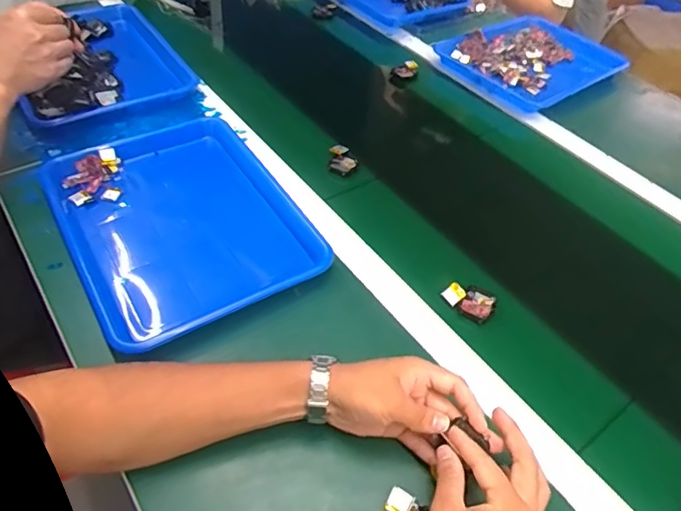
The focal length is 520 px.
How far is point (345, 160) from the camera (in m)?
0.734
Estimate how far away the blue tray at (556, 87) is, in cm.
99.4
